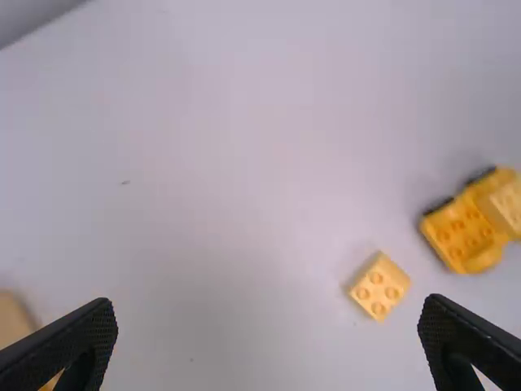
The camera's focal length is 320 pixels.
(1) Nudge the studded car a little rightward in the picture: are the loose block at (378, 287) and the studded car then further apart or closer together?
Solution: further apart
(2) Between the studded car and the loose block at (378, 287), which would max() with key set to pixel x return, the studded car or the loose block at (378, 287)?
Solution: the studded car
